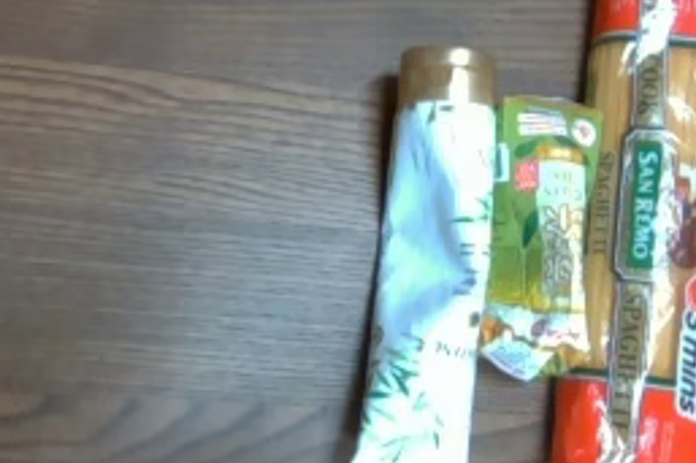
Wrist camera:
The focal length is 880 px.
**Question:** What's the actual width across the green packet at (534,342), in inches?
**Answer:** ~1.7 in

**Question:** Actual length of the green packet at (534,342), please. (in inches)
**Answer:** ~5.5 in

